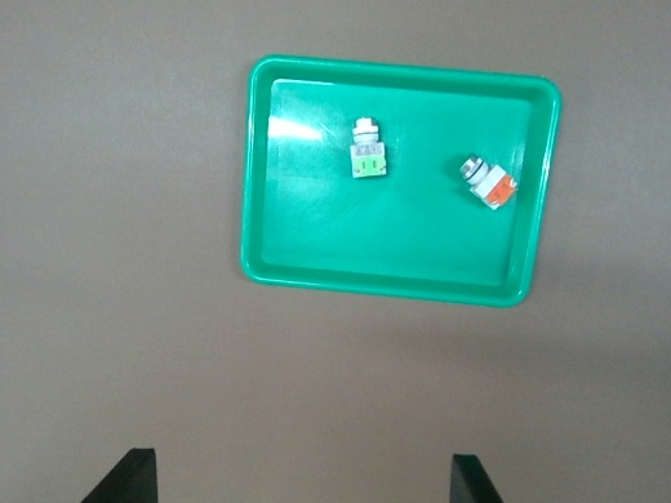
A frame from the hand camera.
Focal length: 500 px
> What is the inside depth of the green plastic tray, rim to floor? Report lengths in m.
0.022 m.
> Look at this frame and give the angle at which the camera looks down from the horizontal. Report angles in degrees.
81°.
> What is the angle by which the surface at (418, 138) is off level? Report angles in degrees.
0°.
